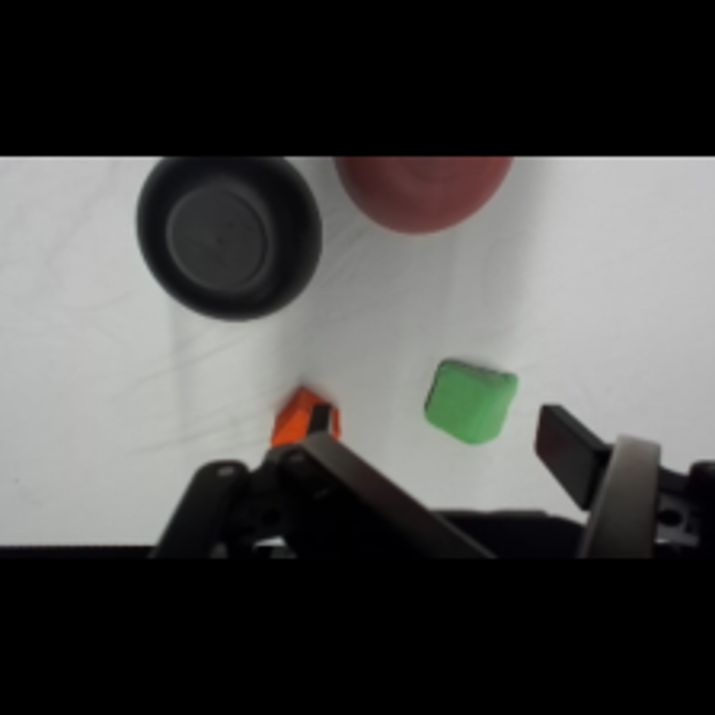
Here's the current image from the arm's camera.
To grasp the green triangle, the gripper must open about 87 mm.
Along the camera's viewing axis, the black round dish is 328 mm out.
From the black round dish at pixel (231, 237) to the green triangle at pixel (470, 400) it is 294 mm.
Checking the white table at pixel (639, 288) against the red dome, the one with less depth is the red dome.
Relative to the camera, the green triangle sits at a depth of 429 mm.
